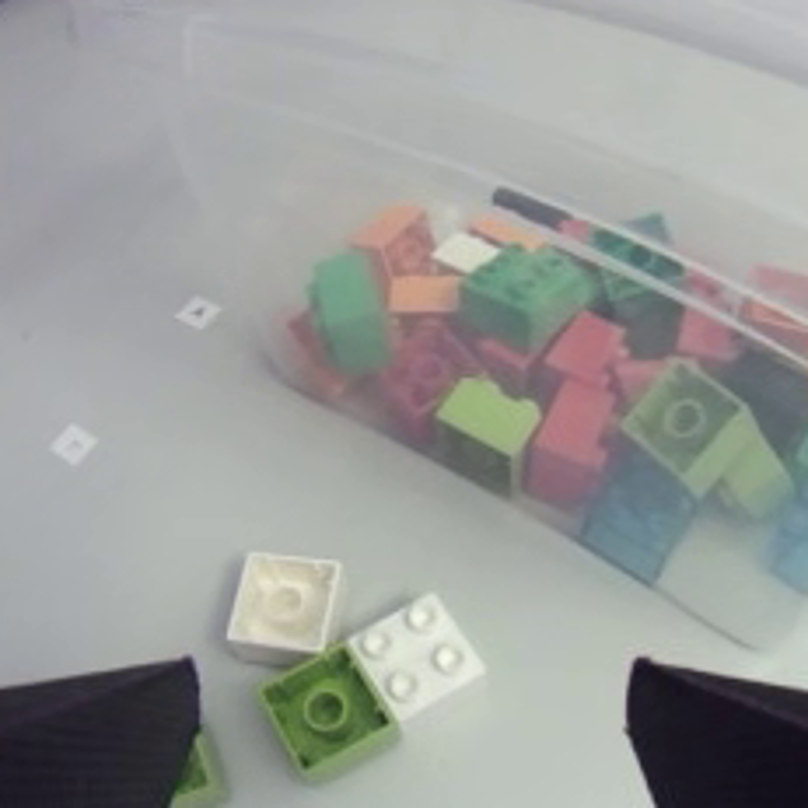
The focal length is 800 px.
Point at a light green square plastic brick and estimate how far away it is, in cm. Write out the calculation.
Pixel: (327, 711)
Edge pixels: (279, 739), (373, 692)
Apparent size = sqrt((373 - 279)^2 + (739 - 692)^2) = 105 px
True size ≈ 3.2 cm
Depth = focal length * true size / apparent size = 800 * 3.2 / 105 = 24.4 cm
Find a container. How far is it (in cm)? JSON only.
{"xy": [683, 218], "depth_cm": 11.8}
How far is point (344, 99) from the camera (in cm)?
14.4
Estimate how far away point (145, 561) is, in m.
0.282
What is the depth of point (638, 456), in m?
0.205
